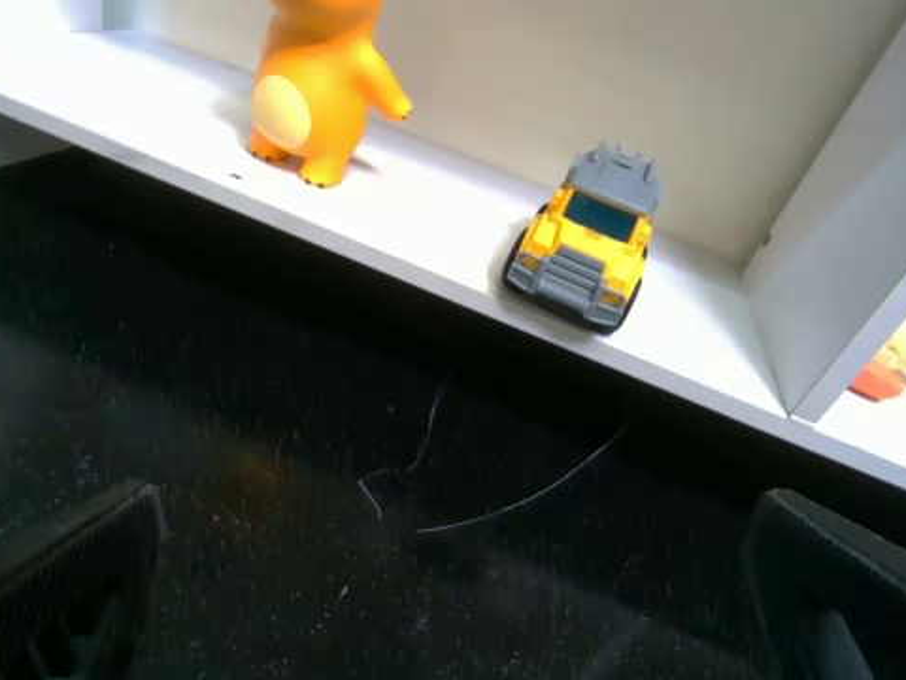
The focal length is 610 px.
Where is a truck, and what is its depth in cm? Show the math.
Location: (589, 240)
Opposite edges: (542, 207), (646, 259)
Size in the image = √((646 - 542)² + (259 - 207)²) = 116 px
True size ≈ 5.5 cm
Depth = focal length · true size / size in the image = 610 · 5.5 / 116 = 28.9 cm
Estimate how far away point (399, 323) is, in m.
0.44
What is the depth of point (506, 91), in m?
0.44
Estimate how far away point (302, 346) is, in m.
0.39
